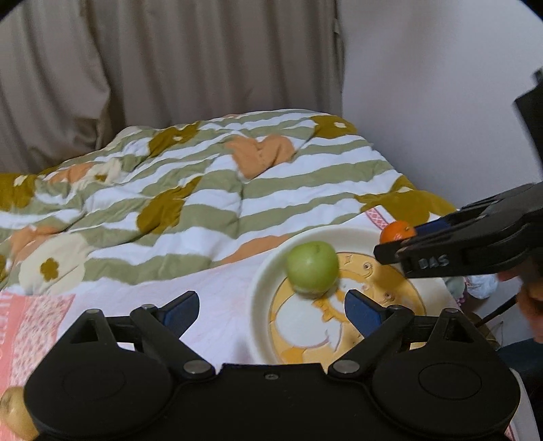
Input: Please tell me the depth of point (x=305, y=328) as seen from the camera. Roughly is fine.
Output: 226 mm
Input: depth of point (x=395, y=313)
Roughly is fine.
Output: 94 mm
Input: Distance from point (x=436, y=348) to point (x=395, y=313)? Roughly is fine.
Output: 33 mm
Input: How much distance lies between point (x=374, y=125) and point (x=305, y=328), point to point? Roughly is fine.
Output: 1006 mm
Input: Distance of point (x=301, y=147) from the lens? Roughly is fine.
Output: 805 mm
